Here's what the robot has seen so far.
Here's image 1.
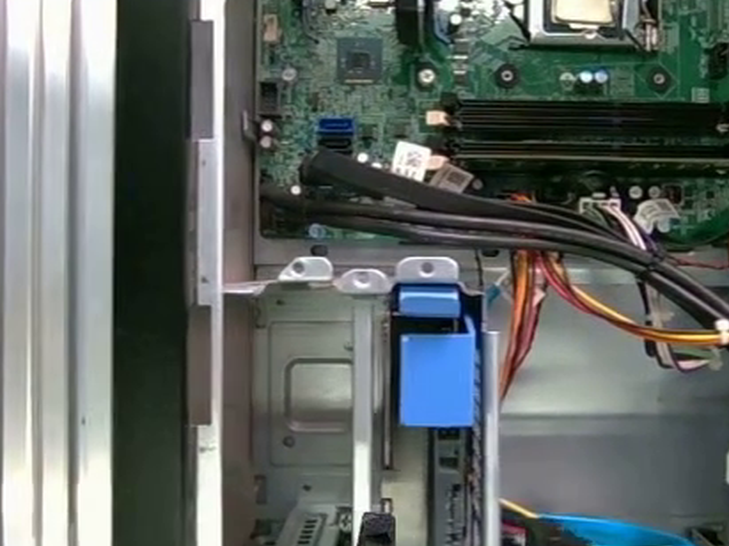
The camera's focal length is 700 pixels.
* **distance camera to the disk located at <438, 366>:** 19.6 cm.
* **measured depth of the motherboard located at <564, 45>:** 33.3 cm.
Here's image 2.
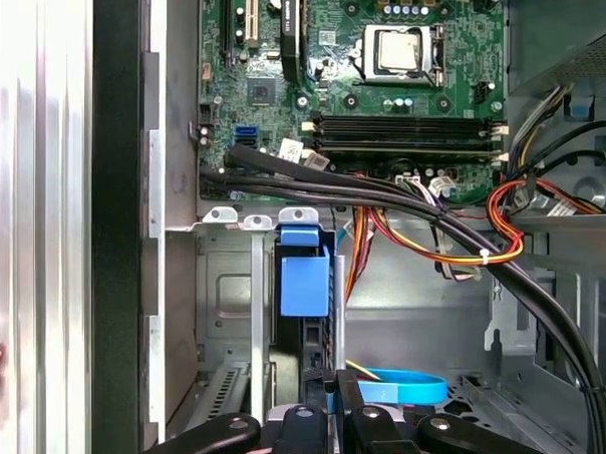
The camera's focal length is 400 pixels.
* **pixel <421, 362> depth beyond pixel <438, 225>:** 7.5 cm.
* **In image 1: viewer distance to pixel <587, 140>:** 32.6 cm.
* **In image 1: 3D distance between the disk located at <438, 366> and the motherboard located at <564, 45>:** 20.8 cm.
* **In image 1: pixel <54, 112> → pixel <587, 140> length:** 26.6 cm.
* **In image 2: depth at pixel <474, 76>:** 31.8 cm.
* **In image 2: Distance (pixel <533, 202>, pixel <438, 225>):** 11.7 cm.
